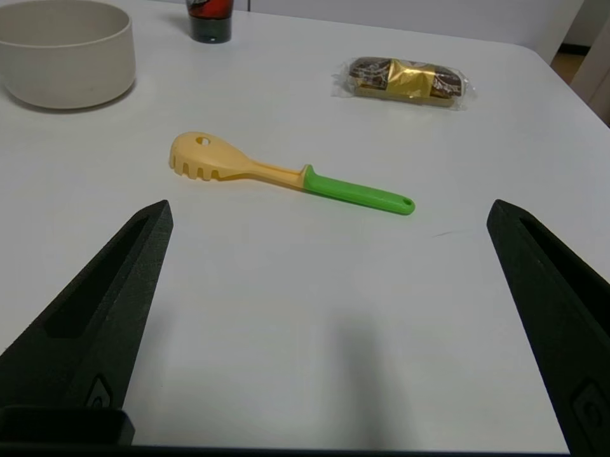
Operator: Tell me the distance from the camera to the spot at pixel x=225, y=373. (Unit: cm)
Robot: Roughly 18.0 centimetres.
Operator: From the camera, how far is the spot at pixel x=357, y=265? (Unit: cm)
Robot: Roughly 24.0 centimetres.
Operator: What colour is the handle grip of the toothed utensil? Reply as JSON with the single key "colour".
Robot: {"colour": "green"}
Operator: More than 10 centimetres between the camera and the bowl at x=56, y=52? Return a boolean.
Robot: True
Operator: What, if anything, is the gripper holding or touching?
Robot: The gripper is open and isn't holding anything.
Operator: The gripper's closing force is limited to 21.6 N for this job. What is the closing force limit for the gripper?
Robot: 21.6 N
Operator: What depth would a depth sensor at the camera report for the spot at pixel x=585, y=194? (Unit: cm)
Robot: Roughly 32.9 centimetres.
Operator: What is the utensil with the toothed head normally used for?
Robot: Serving pasta or spaghetti
